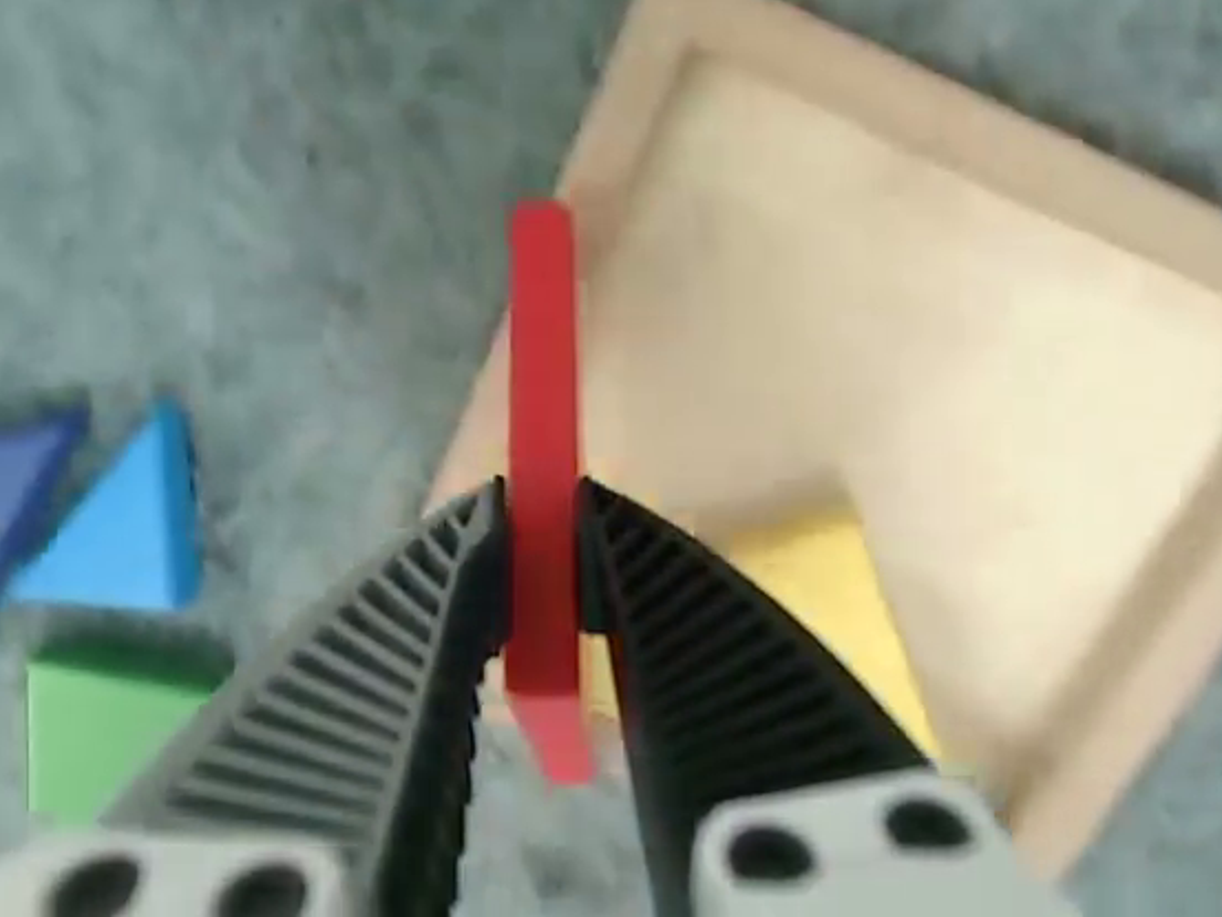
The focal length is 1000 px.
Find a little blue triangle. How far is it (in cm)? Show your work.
Location: (133, 522)
Endpoints: (85, 494), (195, 586)
Apparent span = √((195 − 85)² + (586 − 494)²) = 143 px
Real span ≈ 2.4 cm
Distance = focal length × real span ÷ apparent span = 1000 × 2.4 ÷ 143 = 16.8 cm
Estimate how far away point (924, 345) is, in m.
0.16
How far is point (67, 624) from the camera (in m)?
0.19
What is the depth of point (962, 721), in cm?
16.9
